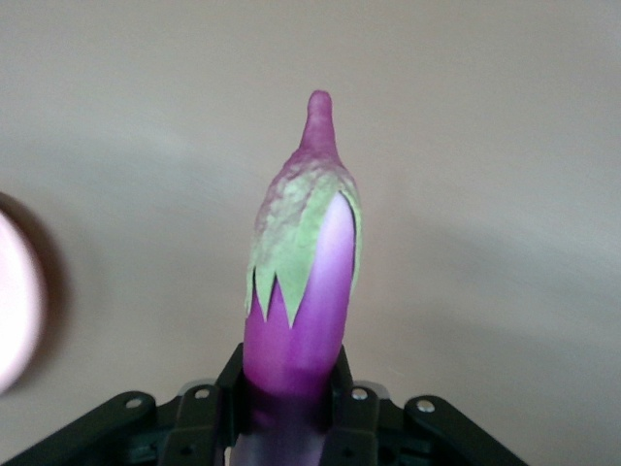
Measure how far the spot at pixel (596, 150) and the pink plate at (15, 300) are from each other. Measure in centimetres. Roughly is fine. approx. 48 cm
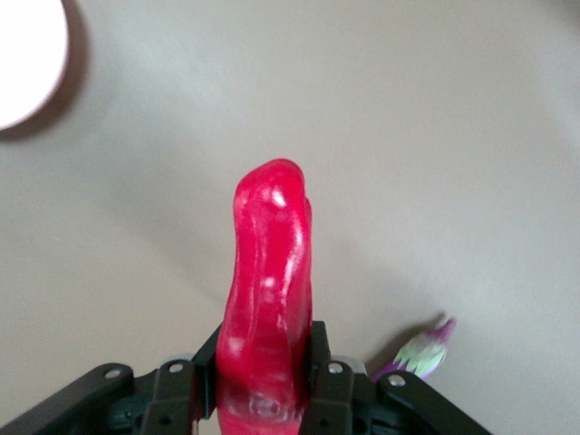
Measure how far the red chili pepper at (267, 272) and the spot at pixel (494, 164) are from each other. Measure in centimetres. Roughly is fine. approx. 34 cm
